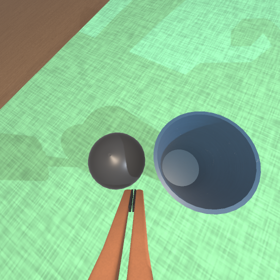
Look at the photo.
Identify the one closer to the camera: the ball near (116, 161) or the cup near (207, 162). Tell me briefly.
The ball.

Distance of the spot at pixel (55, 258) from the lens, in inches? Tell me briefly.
6.2 in from the camera.

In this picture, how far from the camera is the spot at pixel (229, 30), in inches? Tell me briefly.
The depth is 9.9 in.

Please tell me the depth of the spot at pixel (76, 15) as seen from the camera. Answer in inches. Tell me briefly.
Somewhere near 70.2 in.

